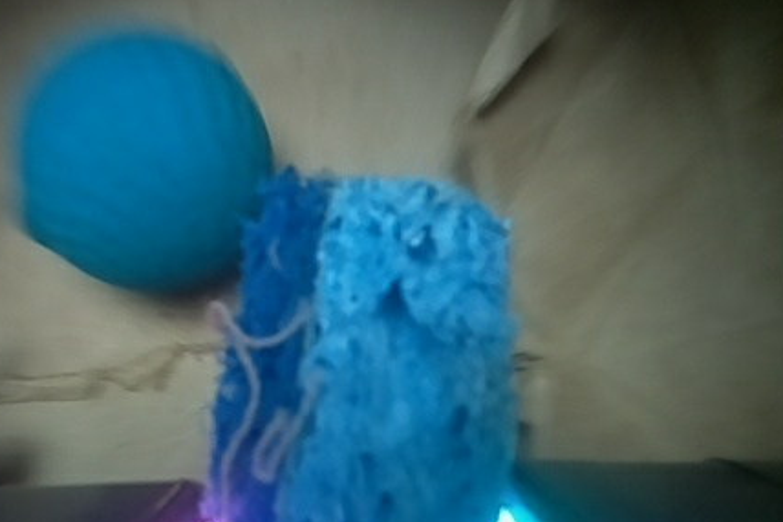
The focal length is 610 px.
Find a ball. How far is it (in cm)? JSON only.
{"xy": [143, 162], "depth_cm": 8.8}
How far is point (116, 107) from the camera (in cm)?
8.7
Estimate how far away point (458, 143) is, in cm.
11.5
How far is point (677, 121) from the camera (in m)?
0.12
